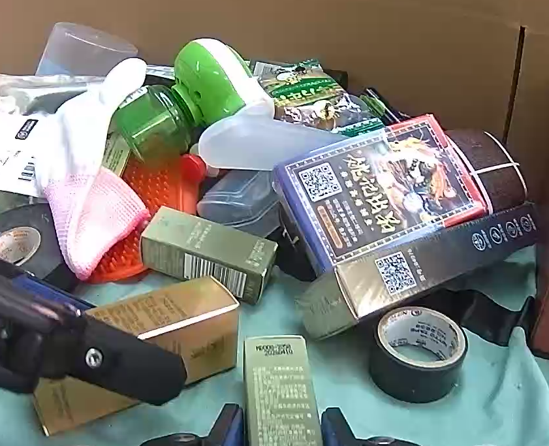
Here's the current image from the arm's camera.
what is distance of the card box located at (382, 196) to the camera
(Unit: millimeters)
223
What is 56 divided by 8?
56 divided by 8 is 7.
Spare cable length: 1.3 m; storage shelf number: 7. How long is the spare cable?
1.3 m
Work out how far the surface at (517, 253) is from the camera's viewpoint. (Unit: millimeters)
267
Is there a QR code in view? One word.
Yes
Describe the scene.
A cluttered pile of household items, including small cartons, rolls of tape, a glove and plastic containers, sits on a pale green cloth. Brown cardboard walls are behind it, and dark robot parts show at the left and bottom edges.
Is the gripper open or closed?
The gripper at the bottom edge is open, with a gap between its fingers.
